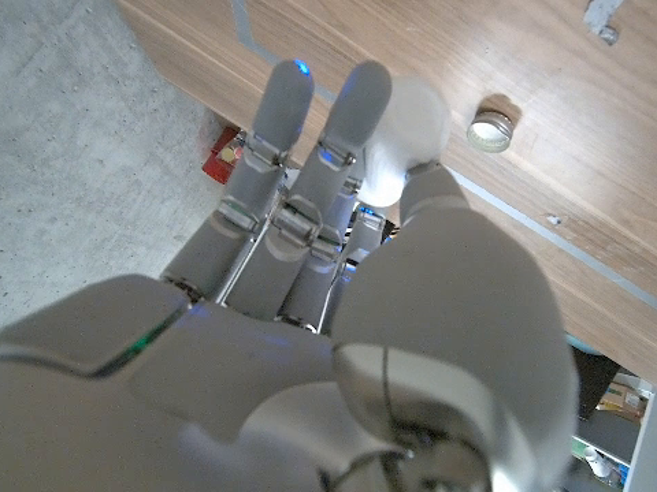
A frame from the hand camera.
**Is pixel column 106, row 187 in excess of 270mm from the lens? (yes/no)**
Yes.

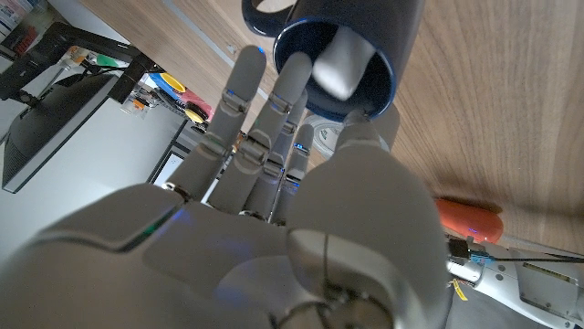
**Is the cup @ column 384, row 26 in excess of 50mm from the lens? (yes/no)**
Yes.

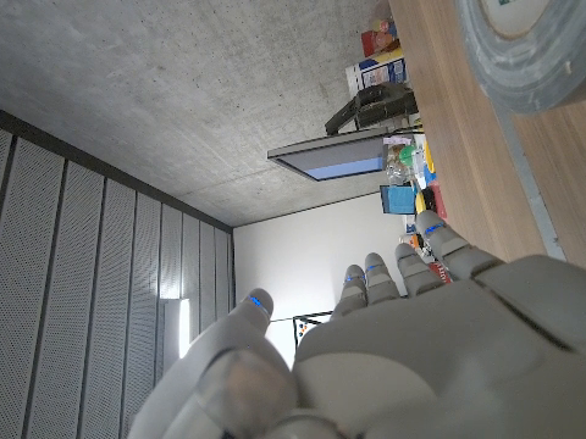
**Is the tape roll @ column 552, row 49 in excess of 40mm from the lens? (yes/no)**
Yes.

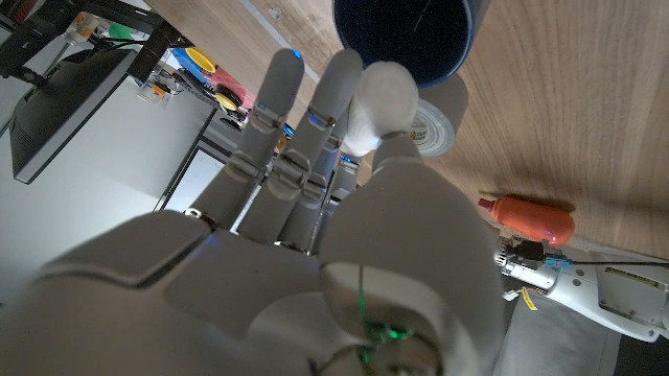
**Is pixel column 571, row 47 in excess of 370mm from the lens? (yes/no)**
No.

